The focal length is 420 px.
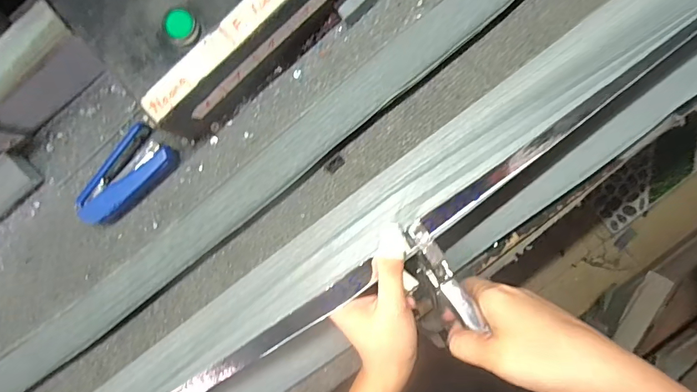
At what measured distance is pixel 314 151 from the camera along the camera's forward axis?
15.80 inches

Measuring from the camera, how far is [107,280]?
42.0 cm

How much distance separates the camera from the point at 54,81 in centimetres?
38.5

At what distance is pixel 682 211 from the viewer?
1.237 m

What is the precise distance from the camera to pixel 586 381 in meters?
0.264

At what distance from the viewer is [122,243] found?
0.428m

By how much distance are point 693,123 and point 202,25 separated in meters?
1.505

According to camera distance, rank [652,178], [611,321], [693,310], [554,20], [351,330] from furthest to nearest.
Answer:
[652,178]
[611,321]
[693,310]
[554,20]
[351,330]

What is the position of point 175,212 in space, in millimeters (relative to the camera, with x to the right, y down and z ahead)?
(-181, 18, 428)

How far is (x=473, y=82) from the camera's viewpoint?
1.398ft

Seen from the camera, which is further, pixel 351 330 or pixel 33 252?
pixel 33 252

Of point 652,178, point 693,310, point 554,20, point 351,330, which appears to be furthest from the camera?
point 652,178

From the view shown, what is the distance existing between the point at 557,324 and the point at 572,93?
0.165 m

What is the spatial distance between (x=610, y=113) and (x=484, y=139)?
15.5cm

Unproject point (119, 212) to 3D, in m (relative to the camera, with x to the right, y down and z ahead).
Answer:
(-0.235, 0.017, 0.417)

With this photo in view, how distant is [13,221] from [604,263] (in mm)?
1464

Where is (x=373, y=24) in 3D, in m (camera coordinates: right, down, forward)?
(0.024, -0.169, 0.429)

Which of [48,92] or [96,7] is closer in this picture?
[96,7]

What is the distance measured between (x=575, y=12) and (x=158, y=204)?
0.451 meters

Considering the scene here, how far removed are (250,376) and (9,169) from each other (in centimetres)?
32.2

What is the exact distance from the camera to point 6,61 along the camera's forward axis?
1.153 feet

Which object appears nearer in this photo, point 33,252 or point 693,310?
point 33,252

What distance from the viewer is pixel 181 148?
1.414ft
